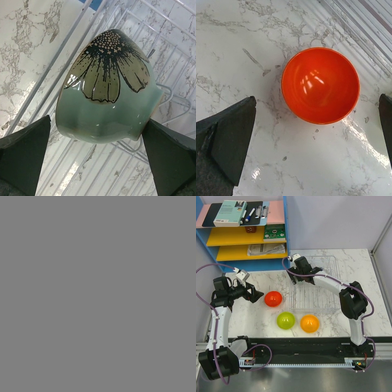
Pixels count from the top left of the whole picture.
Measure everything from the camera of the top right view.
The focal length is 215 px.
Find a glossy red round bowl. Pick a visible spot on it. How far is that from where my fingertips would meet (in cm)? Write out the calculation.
Where the fingertips would meet: at (317, 101), depth ~ 14.9 cm
Glossy red round bowl: at (320, 84), depth ~ 33.3 cm
Forward = object depth - fingertip depth = 33.3 - 14.9 = 18.4 cm
Right of the fingertips ~ 0.4 cm
Down from the fingertips ~ -0.2 cm
Total distance = sqrt(forward**2 + right**2 + down**2) = sqrt(18.4**2 + 0.4**2 + (-0.2)**2) = 18.4 cm
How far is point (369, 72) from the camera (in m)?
0.386
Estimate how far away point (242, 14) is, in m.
0.380
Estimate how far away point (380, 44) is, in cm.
40.9
